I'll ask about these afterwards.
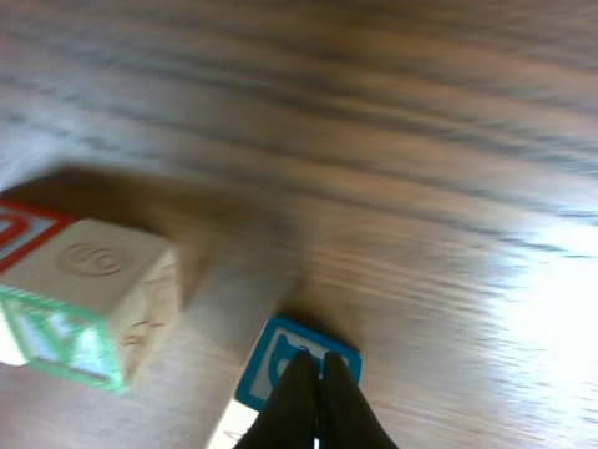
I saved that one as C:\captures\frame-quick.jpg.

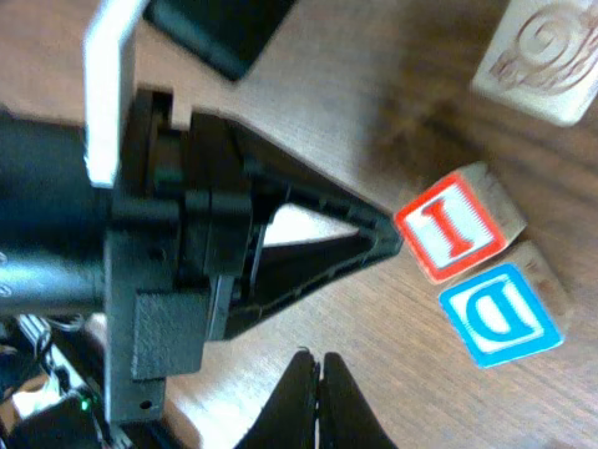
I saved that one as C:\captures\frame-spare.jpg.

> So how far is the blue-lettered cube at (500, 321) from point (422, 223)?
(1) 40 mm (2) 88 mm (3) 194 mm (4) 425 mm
1
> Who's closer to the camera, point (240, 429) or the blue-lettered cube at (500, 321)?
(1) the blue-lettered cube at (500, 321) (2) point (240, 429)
1
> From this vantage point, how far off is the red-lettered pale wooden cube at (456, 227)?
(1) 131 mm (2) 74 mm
1
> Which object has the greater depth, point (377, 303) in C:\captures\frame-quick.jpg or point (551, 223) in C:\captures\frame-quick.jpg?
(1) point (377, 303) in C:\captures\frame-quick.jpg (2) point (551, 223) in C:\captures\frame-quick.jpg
1
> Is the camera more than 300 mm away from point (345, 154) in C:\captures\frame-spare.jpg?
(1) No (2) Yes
1
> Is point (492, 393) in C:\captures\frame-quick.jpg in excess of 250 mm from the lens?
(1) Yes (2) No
2
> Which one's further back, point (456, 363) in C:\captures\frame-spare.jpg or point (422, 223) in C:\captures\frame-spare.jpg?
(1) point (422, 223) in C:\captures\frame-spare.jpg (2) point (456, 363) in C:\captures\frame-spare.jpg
2
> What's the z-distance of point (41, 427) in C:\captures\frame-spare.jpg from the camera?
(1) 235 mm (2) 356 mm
2
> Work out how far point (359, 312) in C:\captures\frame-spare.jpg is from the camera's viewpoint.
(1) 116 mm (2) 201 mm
2
